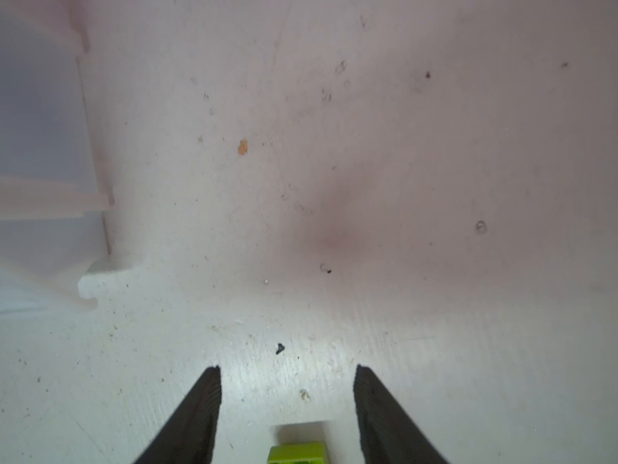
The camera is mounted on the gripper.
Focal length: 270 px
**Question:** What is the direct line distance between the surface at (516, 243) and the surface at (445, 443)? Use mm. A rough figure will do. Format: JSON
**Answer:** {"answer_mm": 102}

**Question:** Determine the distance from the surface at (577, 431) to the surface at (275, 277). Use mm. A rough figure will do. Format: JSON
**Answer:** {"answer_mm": 160}

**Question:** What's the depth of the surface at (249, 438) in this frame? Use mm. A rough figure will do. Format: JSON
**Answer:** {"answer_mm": 159}

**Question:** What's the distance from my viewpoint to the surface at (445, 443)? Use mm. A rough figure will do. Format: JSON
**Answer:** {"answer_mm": 146}

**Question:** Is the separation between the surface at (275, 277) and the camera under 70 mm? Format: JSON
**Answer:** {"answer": false}

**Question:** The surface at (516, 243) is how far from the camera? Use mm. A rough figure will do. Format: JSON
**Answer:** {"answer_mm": 135}

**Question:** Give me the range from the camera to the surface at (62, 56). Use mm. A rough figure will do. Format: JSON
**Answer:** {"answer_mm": 138}

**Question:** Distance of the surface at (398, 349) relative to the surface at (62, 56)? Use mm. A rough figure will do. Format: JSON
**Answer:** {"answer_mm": 241}

